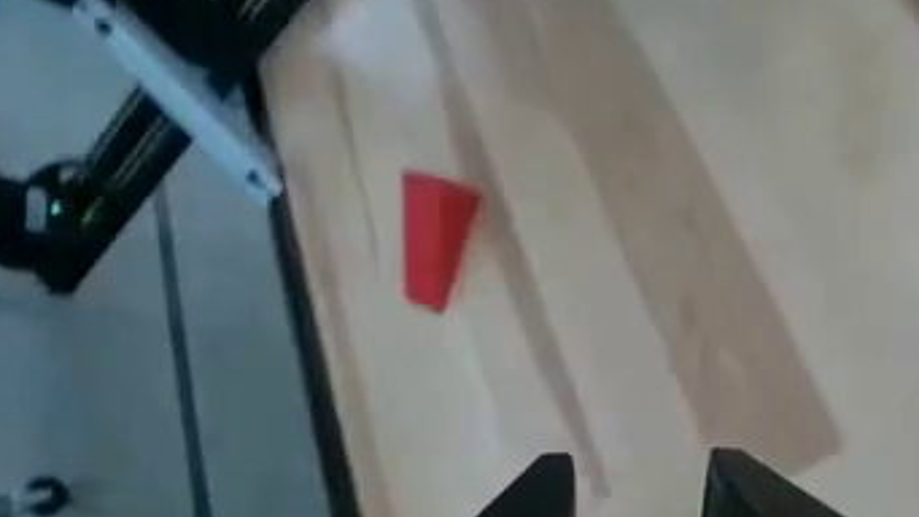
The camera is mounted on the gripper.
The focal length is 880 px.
**Question:** Would a small rightward step of the gripper, as seen by the wrist camera, shrink its side-to-side gap to the red block seen at (443, 203)?
**Answer:** no

**Question:** If the gripper swept sideways toward the red block seen at (443, 203), which of its sides, right or left, would the gripper reach last, as seen from the camera?
**Answer:** left

